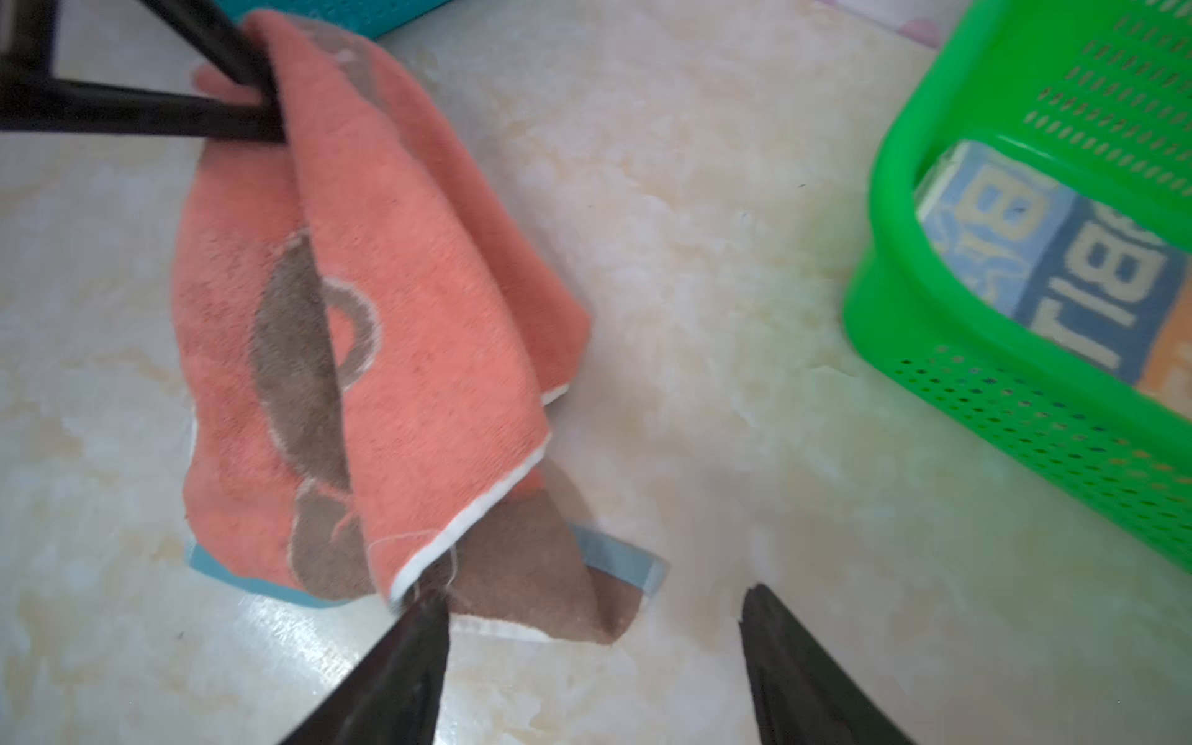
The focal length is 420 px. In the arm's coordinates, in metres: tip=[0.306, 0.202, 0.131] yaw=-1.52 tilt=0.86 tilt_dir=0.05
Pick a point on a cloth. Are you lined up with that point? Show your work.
Cloth: at (382, 332)
Spot straight below the gripper: (588, 583)
Gap right in the image ≈ -0.073 m
Gap up in the image ≈ 0.080 m
Image right, in the arm's axes = (cos(yaw), sin(yaw)) = (cos(-1.52), sin(-1.52)) = (0.051, -0.999)
Image up, in the arm's axes = (-sin(yaw), cos(yaw)) = (0.999, 0.051)
Move = gap right × image right + gap up × image up = -0.073 × (0.051, -0.999) + 0.080 × (0.999, 0.051) = (0.076, 0.077) m
New position = tip + move = (0.306, 0.202) + (0.076, 0.077) = (0.382, 0.279) m
Distance to move = √(0.076² + 0.077²) = 0.108 m
Lined up (within 0.02 m)? 0.108 ≥ 0.02, so no
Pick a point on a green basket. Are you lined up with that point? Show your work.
Green basket: at (1061, 81)
Spot straight below the gripper: (588, 583)
Gap right in the image ≈ 0.288 m
Gap up in the image ≈ 0.256 m
Image right, in the arm's axes = (cos(yaw), sin(yaw)) = (cos(-1.52), sin(-1.52)) = (0.051, -0.999)
Image up, in the arm's axes = (-sin(yaw), cos(yaw)) = (0.999, 0.051)
Move = gap right × image right + gap up × image up = 0.288 × (0.051, -0.999) + 0.256 × (0.999, 0.051) = (0.270, -0.275) m
New position = tip + move = (0.306, 0.202) + (0.270, -0.275) = (0.576, -0.073) m
Distance to move = √(0.270² + (-0.275)²) = 0.385 m
Lined up (within 0.02 m)? 0.385 ≥ 0.02, so no
